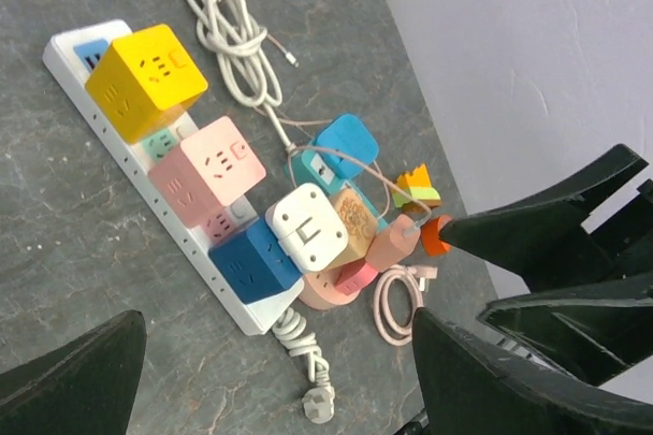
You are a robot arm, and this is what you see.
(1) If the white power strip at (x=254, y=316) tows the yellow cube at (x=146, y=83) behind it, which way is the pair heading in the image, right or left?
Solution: Right.
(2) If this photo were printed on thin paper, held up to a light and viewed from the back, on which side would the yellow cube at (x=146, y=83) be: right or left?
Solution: Right.
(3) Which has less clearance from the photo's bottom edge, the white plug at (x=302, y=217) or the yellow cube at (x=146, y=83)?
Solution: The white plug.
